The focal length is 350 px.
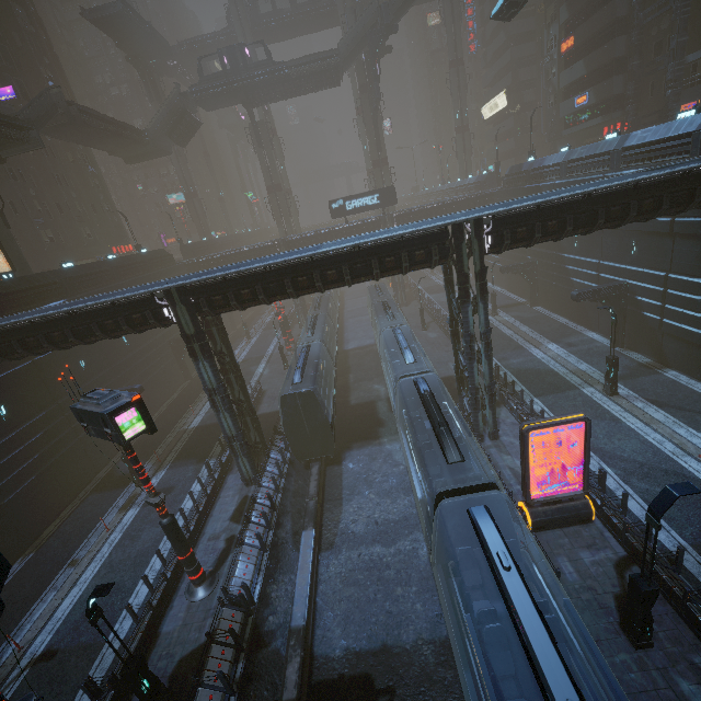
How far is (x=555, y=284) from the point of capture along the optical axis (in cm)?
3291

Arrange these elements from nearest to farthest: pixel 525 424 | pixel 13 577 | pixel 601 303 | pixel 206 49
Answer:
pixel 525 424
pixel 13 577
pixel 601 303
pixel 206 49

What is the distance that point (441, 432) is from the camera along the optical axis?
12.9 meters

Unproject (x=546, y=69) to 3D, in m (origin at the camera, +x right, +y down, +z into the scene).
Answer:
(25.17, -36.17, 45.12)

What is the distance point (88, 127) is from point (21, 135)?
10.4 m

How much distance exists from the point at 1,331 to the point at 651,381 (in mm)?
34965

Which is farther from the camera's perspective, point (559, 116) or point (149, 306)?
point (559, 116)

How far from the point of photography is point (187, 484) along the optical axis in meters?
21.9

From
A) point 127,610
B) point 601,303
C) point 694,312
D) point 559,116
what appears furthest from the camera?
point 559,116

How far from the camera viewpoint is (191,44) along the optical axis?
178 ft

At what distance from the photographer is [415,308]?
45.9 metres

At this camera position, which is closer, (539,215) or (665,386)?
(539,215)

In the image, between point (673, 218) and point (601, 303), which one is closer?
point (673, 218)

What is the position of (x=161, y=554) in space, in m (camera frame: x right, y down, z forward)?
(-8.64, 9.34, 16.03)

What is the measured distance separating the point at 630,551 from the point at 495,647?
820cm

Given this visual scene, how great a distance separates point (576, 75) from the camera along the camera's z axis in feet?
125

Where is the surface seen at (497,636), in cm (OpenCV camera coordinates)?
(329, 639, 782)

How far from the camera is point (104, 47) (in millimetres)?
67000

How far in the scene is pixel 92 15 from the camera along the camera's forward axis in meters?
42.3

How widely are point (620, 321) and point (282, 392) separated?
87.9ft

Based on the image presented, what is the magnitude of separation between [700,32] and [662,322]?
27.6m

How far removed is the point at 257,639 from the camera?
1302cm

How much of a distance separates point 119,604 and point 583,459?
66.6ft
